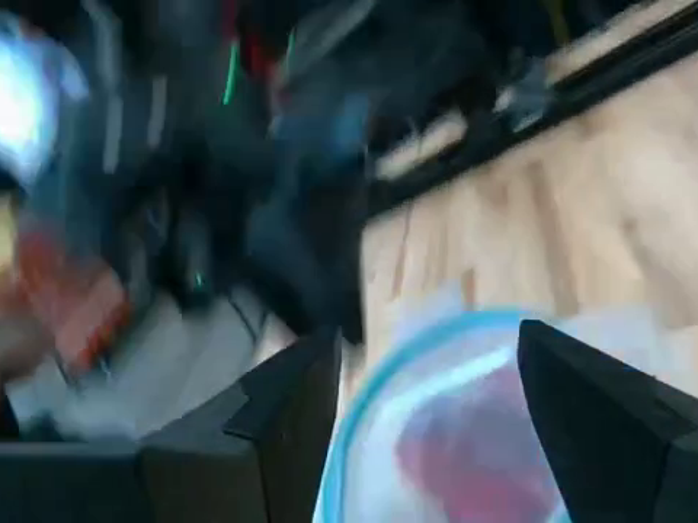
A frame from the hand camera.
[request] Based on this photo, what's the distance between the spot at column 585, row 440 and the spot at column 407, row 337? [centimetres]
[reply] 37.8 centimetres
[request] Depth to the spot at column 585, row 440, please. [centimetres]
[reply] 7.5 centimetres
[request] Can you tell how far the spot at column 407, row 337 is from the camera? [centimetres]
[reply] 44.9 centimetres
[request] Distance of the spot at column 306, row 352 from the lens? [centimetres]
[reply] 8.8 centimetres
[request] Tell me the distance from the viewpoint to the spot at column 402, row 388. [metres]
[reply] 0.404 metres
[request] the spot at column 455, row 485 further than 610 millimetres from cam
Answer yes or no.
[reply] no
